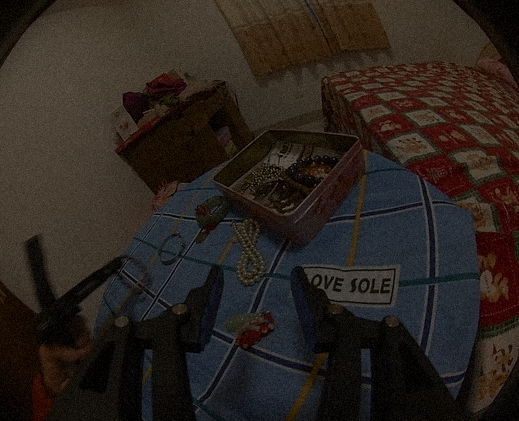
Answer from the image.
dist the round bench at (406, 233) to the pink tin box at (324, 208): 0.09 m
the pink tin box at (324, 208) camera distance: 0.21 m
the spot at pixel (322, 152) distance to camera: 0.29 m
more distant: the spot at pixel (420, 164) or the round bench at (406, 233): the spot at pixel (420, 164)
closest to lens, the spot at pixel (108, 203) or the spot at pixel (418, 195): the spot at pixel (418, 195)
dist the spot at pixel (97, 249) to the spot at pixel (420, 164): 1.43 m
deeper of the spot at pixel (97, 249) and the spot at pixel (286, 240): the spot at pixel (97, 249)
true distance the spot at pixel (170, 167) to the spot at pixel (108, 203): 0.50 m
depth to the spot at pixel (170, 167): 1.25 m
